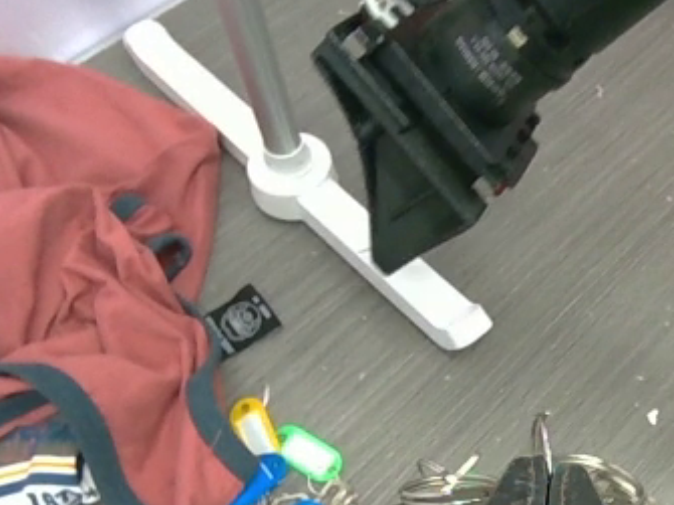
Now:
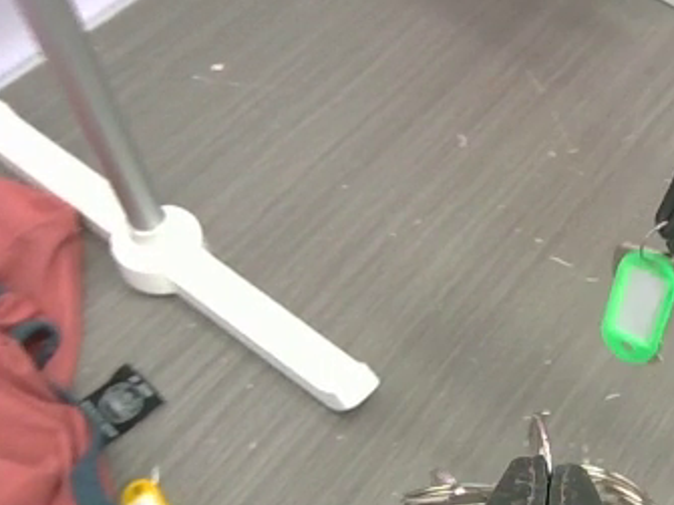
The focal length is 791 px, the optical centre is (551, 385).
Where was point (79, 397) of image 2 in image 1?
[203, 311]
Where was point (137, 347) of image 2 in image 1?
[261, 269]
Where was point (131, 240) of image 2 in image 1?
[266, 163]
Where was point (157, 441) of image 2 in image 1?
[271, 362]
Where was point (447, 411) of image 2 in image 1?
[558, 363]
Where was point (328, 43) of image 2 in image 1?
out of view
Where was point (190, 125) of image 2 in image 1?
hidden
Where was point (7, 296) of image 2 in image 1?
[147, 208]
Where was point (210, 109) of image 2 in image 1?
hidden
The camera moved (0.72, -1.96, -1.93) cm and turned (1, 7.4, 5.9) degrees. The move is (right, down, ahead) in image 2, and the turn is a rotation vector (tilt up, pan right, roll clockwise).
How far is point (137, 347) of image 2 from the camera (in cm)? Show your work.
Match in image 1: (261, 269)
Lens distortion: small
With the camera's turn undone = (261, 269) rotated by (-1, -7.4, -5.9) degrees = (129, 314)
Parallax in y = 314 − 347 = -33 px
Pixels from centre = 314 − 385 = -71 px
Depth = (focal length × move down − pixels from centre × move ahead) / parallax = (791 × (-1.96) − (-71) × (-1.93)) / (-33) = (-1550.36 − 137.03) / (-33) = -1687.39 / (-33) = 51.1 cm
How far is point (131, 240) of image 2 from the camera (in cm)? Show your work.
Match in image 1: (266, 163)
Lens distortion: small
With the camera's turn undone = (266, 163) rotated by (-1, -7.4, -5.9) degrees = (124, 203)
Parallax in y = 203 − 240 = -37 px
Pixels from centre = 203 − 385 = -182 px
Depth = (focal length × move down − pixels from centre × move ahead) / parallax = (791 × (-1.96) − (-182) × (-1.93)) / (-37) = (-1550.36 − 351.26) / (-37) = -1901.62 / (-37) = 51.4 cm
